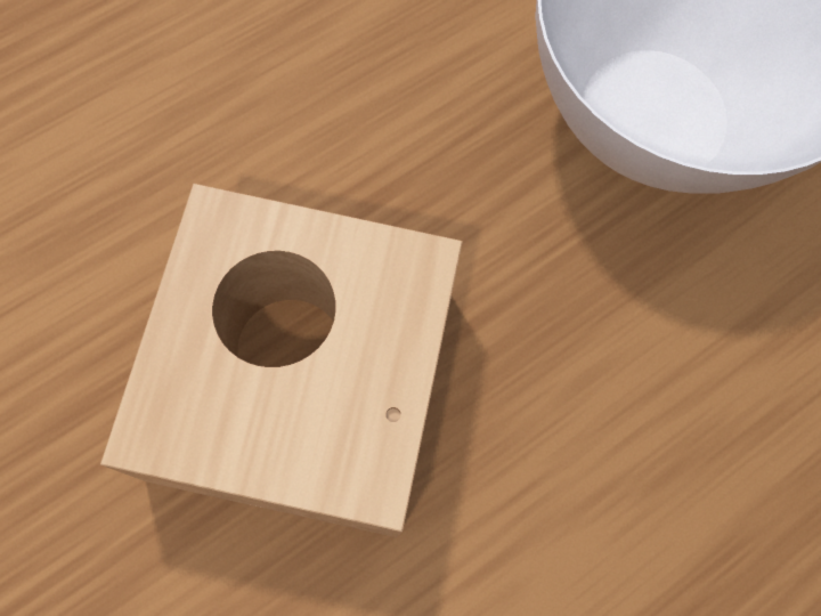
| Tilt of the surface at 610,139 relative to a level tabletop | 82 deg |
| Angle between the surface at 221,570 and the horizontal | 0 deg |
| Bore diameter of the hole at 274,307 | 2.0 inches |
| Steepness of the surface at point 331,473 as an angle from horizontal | 0 deg |
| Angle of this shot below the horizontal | 72 deg |
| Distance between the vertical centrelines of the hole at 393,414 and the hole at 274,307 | 2.6 inches |
